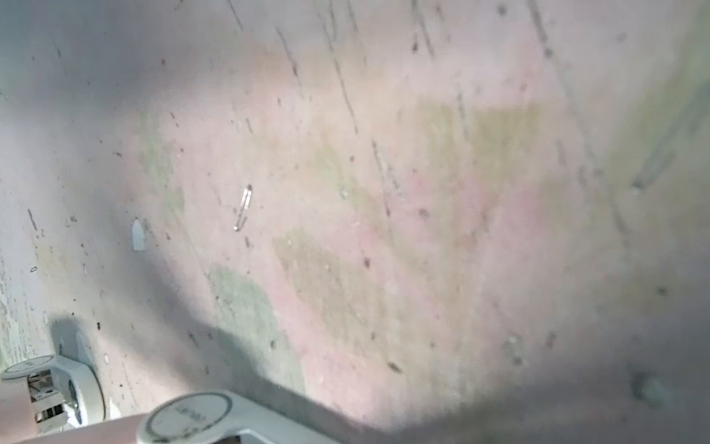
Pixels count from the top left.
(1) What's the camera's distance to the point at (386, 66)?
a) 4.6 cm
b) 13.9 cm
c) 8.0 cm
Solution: c
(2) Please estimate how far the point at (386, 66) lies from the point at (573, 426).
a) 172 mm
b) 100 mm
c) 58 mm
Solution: c
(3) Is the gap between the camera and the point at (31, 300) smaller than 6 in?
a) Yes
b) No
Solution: b
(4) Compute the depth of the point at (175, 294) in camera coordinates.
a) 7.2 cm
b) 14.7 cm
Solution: b
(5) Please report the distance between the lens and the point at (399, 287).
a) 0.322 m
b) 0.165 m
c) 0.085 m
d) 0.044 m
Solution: c
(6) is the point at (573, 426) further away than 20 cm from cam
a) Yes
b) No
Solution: b
